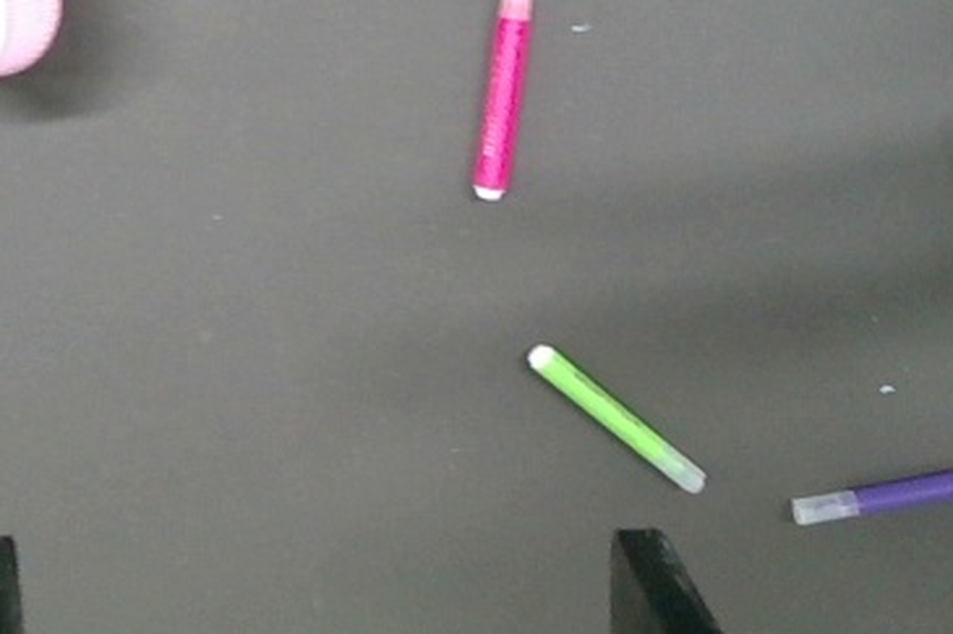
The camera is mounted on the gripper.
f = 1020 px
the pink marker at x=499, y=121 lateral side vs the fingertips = right
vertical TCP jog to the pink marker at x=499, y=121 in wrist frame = up: 3.2 inches
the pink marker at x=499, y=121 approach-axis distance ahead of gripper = 15.2 inches
